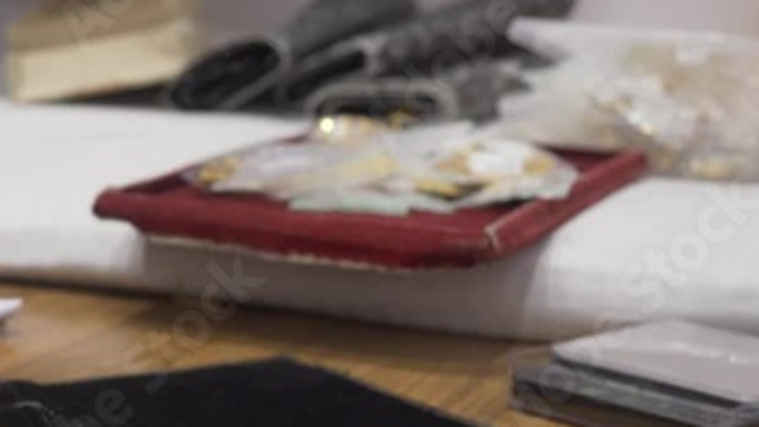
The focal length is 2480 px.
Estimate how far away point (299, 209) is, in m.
1.168
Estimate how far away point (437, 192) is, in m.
1.176
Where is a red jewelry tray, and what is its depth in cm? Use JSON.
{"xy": [367, 229], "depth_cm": 113.9}
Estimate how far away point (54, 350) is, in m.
1.168
